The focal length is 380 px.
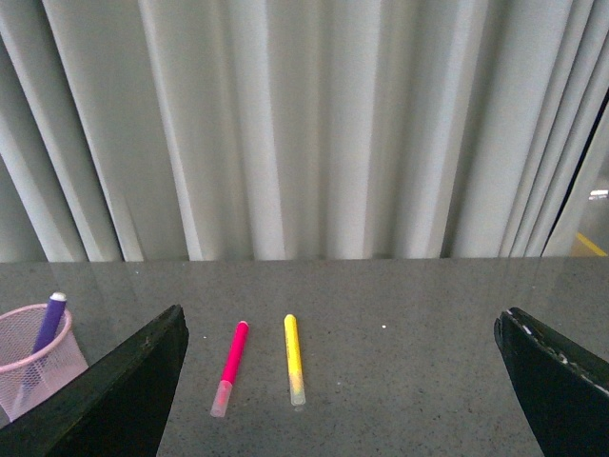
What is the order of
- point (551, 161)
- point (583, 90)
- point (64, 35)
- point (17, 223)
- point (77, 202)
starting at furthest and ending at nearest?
1. point (17, 223)
2. point (77, 202)
3. point (551, 161)
4. point (583, 90)
5. point (64, 35)

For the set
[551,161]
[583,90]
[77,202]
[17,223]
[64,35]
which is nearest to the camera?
[64,35]

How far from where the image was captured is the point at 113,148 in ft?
1.873

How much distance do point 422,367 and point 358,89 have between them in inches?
14.93

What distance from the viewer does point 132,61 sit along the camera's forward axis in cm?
53.0

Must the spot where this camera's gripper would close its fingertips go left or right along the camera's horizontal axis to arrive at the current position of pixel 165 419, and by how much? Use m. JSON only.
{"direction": "left", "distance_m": 0.041}

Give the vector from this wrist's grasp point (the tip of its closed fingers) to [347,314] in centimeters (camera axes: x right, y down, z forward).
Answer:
(5.3, 9.3, 43.8)

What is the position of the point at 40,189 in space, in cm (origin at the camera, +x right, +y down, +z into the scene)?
(-41.8, -6.8, 59.3)

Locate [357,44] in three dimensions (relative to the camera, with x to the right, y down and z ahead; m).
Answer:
(0.070, -0.252, 0.502)

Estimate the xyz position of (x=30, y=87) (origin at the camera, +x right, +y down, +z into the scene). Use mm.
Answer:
(-368, -196, 504)

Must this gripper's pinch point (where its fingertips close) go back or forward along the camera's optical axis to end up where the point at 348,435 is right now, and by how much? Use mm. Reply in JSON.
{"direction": "forward", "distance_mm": 278}

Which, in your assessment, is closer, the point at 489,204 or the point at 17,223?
the point at 489,204

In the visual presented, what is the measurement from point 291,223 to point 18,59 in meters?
0.440

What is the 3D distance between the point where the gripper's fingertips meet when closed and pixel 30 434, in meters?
0.066

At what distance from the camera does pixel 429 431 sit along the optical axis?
0.380 metres

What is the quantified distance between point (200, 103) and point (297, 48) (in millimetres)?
162

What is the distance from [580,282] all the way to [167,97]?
68.6 centimetres

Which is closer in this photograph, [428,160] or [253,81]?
[253,81]

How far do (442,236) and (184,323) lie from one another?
0.626m

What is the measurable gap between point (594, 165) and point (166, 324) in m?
0.689

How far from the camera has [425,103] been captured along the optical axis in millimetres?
561

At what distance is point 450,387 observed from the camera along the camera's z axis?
0.425 meters

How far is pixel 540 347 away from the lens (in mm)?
81

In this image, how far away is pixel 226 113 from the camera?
0.594m

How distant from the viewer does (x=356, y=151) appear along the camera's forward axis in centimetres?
58.1

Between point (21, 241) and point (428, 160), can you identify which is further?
point (21, 241)

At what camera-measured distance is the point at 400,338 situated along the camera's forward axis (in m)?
0.495
